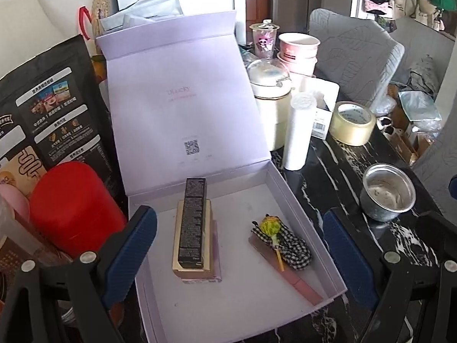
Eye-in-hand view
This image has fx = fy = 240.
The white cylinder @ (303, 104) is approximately 0.042 m in width.
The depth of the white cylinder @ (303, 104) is 0.343 m.
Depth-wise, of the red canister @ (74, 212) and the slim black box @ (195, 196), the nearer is the red canister.
